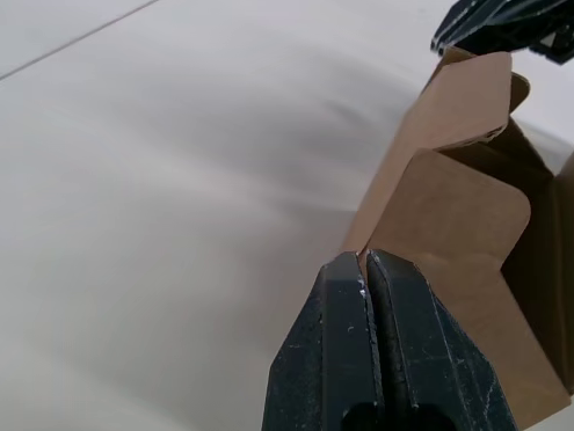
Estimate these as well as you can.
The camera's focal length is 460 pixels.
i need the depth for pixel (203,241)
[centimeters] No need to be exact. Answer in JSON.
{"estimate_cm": 20}
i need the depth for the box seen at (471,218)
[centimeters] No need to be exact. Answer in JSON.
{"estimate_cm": 11}
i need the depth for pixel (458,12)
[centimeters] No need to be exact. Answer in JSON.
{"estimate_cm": 17}
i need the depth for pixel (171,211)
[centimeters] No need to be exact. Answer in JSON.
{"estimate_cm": 20}
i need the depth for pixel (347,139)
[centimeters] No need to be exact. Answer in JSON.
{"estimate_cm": 27}
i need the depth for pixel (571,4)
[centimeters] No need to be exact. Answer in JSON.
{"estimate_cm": 17}
